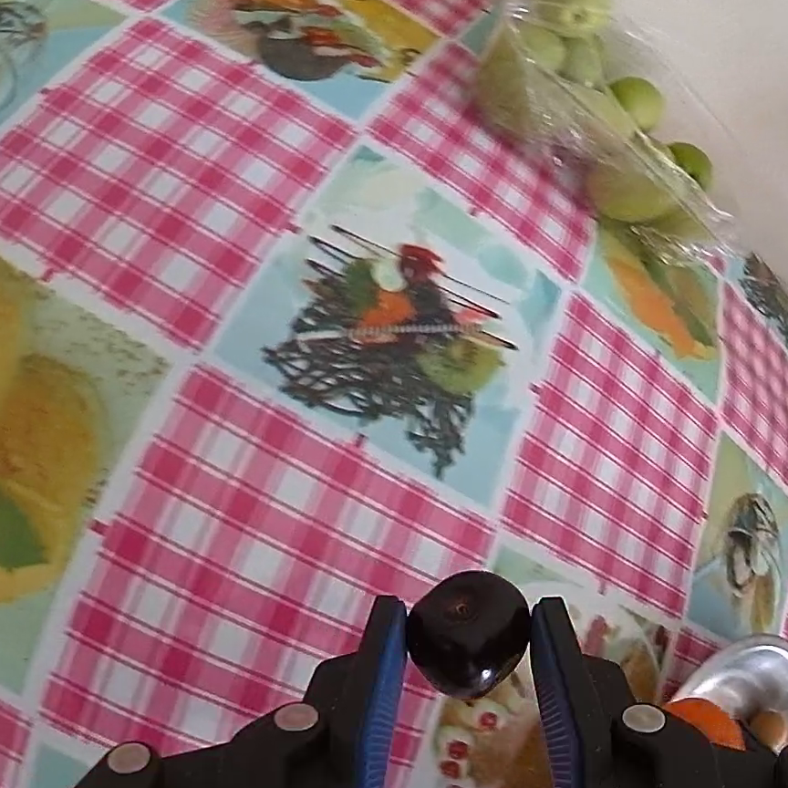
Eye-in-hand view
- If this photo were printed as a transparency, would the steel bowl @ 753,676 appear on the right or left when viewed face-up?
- Right.
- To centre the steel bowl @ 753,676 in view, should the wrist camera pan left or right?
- Right.
